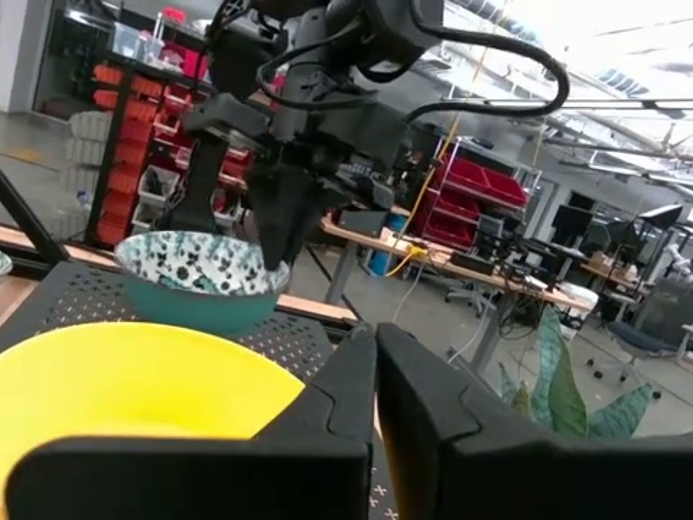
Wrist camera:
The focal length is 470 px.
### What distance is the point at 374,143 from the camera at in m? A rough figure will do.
0.3

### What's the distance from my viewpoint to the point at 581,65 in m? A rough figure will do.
4.7

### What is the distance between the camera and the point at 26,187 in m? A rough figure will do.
3.0

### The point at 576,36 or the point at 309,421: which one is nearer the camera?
point at 309,421

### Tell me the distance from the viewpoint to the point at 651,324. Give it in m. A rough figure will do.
4.2

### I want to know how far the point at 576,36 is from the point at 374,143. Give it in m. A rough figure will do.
5.0

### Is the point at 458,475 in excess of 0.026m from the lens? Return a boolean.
true

